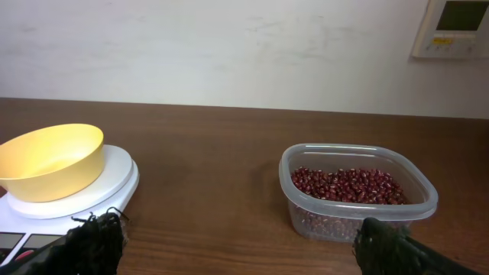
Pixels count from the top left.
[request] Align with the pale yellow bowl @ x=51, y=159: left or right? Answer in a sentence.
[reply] From the hand's current position, the pale yellow bowl @ x=51, y=159 is to the left.
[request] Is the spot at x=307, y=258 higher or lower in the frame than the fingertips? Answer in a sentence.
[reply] In the frame, the spot at x=307, y=258 appears lower than the fingertips.
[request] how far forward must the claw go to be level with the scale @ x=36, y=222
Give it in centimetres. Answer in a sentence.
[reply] In the gripper's forward direction, the gap from the tips to the scale @ x=36, y=222 measures 13.5 centimetres.
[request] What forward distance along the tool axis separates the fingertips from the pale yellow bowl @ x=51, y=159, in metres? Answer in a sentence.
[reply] Counting only the direction the gripper points, the pale yellow bowl @ x=51, y=159 is ahead of the jaw tips by 0.222 metres.
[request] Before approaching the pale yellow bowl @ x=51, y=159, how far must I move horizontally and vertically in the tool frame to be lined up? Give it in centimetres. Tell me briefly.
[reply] The gripper should go 26.5 centimetres left and 9.7 centimetres down.
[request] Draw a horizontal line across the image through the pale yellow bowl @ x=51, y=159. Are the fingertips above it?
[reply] No.
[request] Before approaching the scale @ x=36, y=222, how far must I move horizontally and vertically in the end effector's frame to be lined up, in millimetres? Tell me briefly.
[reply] Shift 229 millimetres left and 128 millimetres down.
